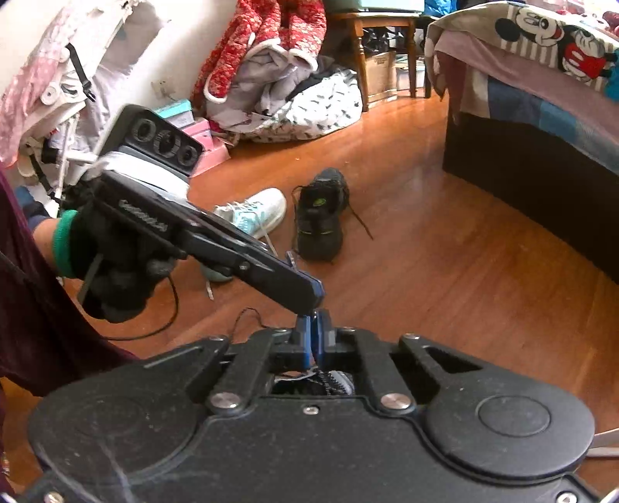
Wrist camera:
First claim: the black sneaker is closer to the camera than the knit shoe. Second claim: the knit shoe is closer to the camera than the black sneaker. Which should be accepted, the second claim or the first claim? Answer: The second claim
Suppose a depth-based mist overlay is applied to the picture. Which of the black sneaker or the knit shoe would be hidden more by the mist? Answer: The black sneaker
In pixel coordinates where y counts downward from the top row, which of the knit shoe or the black sneaker has the larger y value? Answer: The knit shoe
